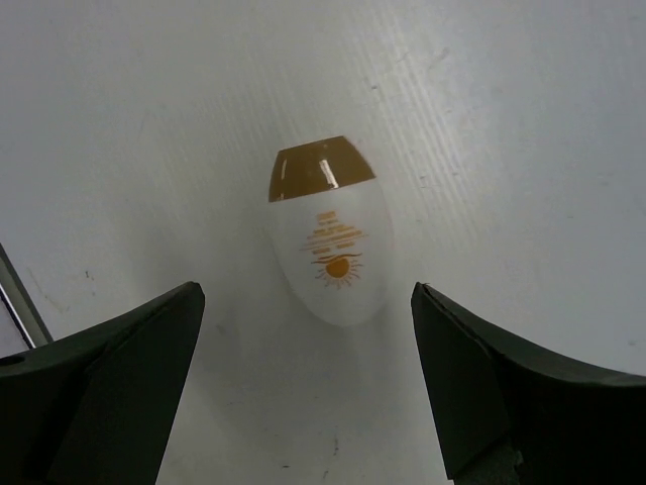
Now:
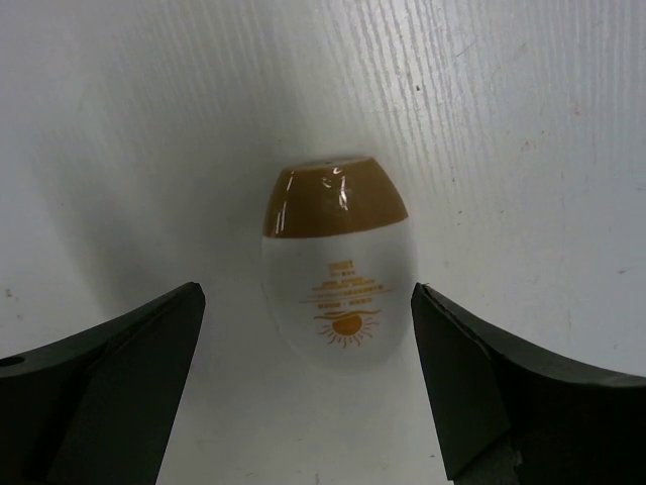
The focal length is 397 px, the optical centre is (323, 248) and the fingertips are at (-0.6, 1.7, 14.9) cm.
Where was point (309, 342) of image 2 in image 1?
[310, 286]
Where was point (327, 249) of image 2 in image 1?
[314, 203]
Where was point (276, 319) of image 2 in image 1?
[285, 275]
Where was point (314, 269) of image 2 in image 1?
[306, 221]
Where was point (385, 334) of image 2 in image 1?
[369, 276]
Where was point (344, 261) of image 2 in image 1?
[328, 212]
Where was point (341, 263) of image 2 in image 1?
[326, 213]
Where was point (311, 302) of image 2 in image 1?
[307, 249]
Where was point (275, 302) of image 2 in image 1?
[282, 257]
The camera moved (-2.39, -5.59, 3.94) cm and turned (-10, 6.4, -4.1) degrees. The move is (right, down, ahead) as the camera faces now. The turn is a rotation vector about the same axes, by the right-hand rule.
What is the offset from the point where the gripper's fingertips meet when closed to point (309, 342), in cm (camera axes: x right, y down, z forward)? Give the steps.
Match in image 1: (310, 286)
Lens distortion: small
Corrected for the turn = (310, 286) rotated by (10, -6.4, 4.1) degrees = (265, 214)
Shift in y = 214 - 342 = -128 px
Pixels from centre = 214 - 248 = -34 px
Depth = (focal length · move down - pixels from centre · move ahead) / shift = (397 · (-5.59) - (-34) · 3.94) / (-128) = (-2219.23 - (-133.96)) / (-128) = -2085.27 / (-128) = 16.3 cm
Right of the camera = (x - centre x) · depth / focal length = (309 - 323) · 16.3 / 397 = -0.6 cm
Down from the camera = (y - centre y) · depth / focal length = (342 - 248) · 16.3 / 397 = 3.9 cm
Offset = (right, down, depth) - fingertips = (-0.6, 3.9, 16.3) - (-0.6, 1.7, 14.9) = (0.0, 2.2, 1.4) cm
Would the fingertips close on that exact spot? no
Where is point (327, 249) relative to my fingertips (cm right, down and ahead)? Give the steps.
Match in image 1: (314, 203)
Lens distortion: small
Corrected for the turn = (314, 203) rotated by (10, -6.4, 4.1) degrees = (274, 128)
Shift in y = 128 - 249 = -121 px
Pixels from centre = 128 - 248 = -120 px
Depth = (focal length · move down - pixels from centre · move ahead) / shift = (397 · (-5.59) - (-120) · 3.94) / (-121) = (-2219.23 - (-472.8)) / (-121) = -1746.43 / (-121) = 14.4 cm
Right of the camera = (x - centre x) · depth / focal length = (327 - 323) · 14.4 / 397 = 0.1 cm
Down from the camera = (y - centre y) · depth / focal length = (249 - 248) · 14.4 / 397 = 0.0 cm
Offset = (right, down, depth) - fingertips = (0.1, 0.0, 14.4) - (-0.6, 1.7, 14.9) = (0.7, -1.7, -0.5) cm
Would the fingertips close on that exact spot? maybe
